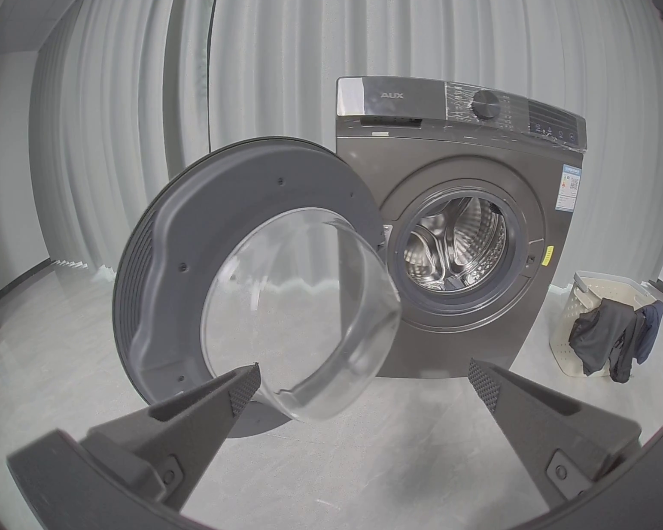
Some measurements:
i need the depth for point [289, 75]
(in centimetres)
It's 78.0 cm away.
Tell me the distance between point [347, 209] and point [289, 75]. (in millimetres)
approx 891 mm
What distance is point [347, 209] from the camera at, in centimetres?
I'd say 33.0 cm.
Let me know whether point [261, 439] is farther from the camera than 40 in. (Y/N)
N.
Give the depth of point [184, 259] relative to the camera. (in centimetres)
18.1 cm, roughly.
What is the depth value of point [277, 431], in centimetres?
Point [277, 431] sits about 55.6 cm away.
